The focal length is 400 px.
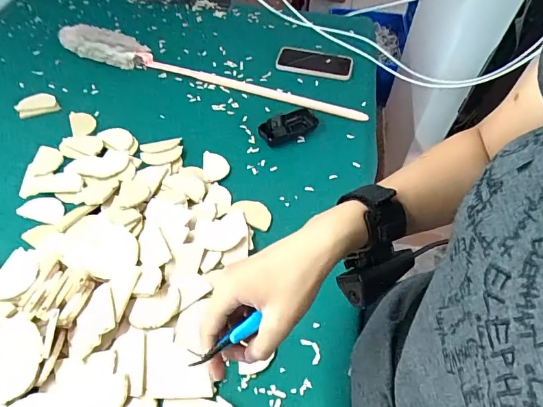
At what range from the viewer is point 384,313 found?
381mm

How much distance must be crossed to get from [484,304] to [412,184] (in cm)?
15.1

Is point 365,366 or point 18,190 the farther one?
point 18,190

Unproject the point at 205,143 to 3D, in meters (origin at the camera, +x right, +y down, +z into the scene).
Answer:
(-0.119, -0.108, 0.714)

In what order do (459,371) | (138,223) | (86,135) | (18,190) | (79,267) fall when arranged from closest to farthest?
1. (459,371)
2. (79,267)
3. (138,223)
4. (18,190)
5. (86,135)

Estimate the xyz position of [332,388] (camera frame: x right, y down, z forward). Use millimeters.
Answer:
(71, 216, 465)

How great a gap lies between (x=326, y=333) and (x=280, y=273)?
0.243 metres

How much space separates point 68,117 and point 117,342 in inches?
18.34

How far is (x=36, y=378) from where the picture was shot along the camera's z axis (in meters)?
0.441

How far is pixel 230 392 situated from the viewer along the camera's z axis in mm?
458

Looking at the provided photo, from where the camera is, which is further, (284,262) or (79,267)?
(79,267)

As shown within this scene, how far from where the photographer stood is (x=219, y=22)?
0.979 metres

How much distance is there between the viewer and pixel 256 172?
26.70 inches

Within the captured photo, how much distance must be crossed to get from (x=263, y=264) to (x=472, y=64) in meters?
0.784

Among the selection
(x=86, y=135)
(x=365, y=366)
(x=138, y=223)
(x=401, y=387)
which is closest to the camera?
(x=401, y=387)

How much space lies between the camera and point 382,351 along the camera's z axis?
355 millimetres

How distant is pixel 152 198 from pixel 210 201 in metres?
0.087

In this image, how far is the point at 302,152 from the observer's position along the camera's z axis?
70.6 centimetres

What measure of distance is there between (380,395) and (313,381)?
152 millimetres

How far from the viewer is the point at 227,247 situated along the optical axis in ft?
1.817

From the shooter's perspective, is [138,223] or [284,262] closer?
[284,262]

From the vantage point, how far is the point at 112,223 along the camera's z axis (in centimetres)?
54.9

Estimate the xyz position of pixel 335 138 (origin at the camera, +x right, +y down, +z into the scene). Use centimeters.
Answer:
(11.7, -11.9, 72.4)
